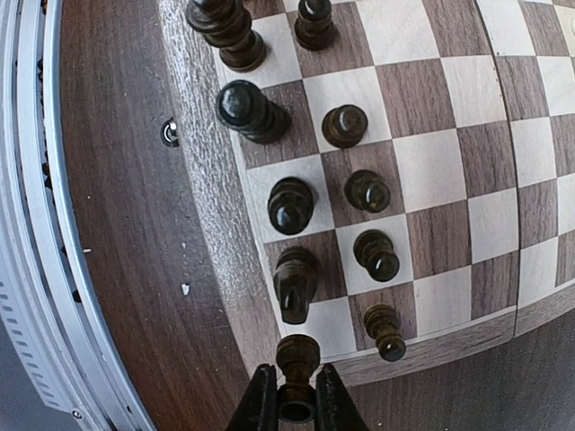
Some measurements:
[request] Estimate the distance from the camera to the spot at column 408, row 49. In centimetres, please.
[reply] 10.6 cm
[request] Find the depth of the spot at column 183, row 218. In centimetres, please.
[reply] 14.9 cm
[request] Work out how far the spot at column 183, row 218 is from the spot at column 75, row 307. In centimetres, please.
[reply] 11.1 cm
